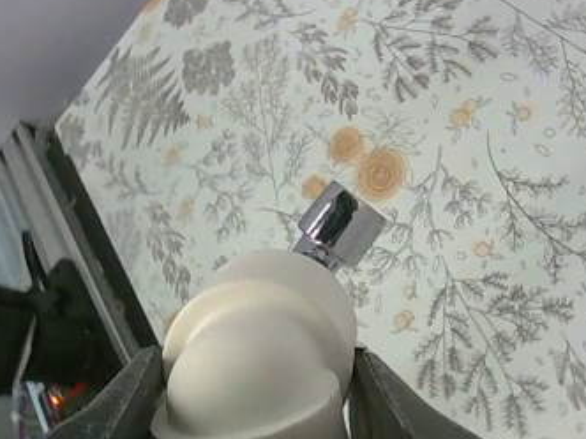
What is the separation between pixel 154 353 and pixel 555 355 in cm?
31.4

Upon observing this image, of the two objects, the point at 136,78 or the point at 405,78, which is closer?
the point at 405,78

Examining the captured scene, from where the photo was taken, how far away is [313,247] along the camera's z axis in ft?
0.668

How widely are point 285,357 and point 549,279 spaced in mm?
333

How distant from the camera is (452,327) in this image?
43.2cm

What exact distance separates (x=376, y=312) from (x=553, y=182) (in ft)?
0.452

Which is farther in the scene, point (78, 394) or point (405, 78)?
point (78, 394)

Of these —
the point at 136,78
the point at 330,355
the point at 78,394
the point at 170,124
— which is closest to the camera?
the point at 330,355

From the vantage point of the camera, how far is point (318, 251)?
0.668 feet

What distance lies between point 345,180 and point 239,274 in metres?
0.383

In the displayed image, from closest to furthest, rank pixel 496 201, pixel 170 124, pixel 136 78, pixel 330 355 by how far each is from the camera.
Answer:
pixel 330 355 < pixel 496 201 < pixel 170 124 < pixel 136 78

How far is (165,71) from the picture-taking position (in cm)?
66.9

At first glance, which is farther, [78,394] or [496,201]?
[78,394]

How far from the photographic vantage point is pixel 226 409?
0.106 m

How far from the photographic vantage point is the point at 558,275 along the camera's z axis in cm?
40.4

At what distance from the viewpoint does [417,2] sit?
20.46 inches

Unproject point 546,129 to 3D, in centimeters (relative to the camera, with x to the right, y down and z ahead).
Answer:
(15.5, -5.4, 43.5)

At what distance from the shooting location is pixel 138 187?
64.6 centimetres

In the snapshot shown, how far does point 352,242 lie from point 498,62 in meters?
0.306

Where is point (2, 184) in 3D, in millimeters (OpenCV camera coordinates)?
(-332, -40, 786)

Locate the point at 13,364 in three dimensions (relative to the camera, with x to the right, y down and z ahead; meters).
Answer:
(-0.216, 0.112, 0.518)

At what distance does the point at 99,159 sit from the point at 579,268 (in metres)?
0.471

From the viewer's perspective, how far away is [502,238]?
0.431m
